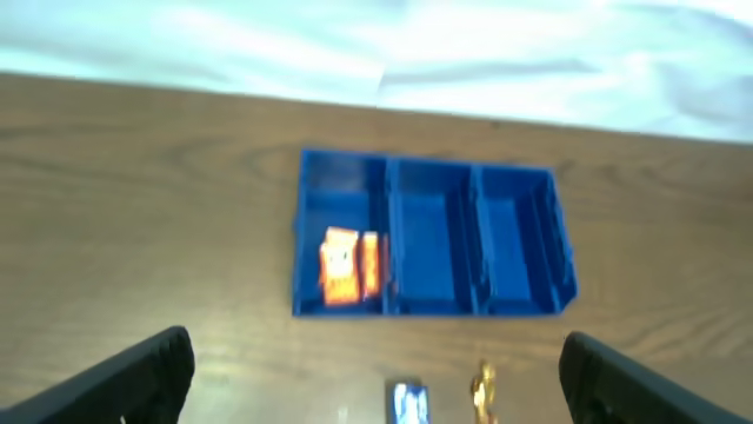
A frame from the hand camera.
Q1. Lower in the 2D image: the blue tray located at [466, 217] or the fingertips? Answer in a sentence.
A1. In the 2D image, the fingertips appear lower than the blue tray located at [466, 217].

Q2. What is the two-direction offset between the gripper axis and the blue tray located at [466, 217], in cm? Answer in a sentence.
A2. It's 9.2 centimetres to the right and 12.8 centimetres down.

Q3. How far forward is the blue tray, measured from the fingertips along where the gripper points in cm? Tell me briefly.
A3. About 32.9 centimetres.

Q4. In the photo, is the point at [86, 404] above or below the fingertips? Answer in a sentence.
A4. The point at [86, 404] appears below the fingertips in the photo.

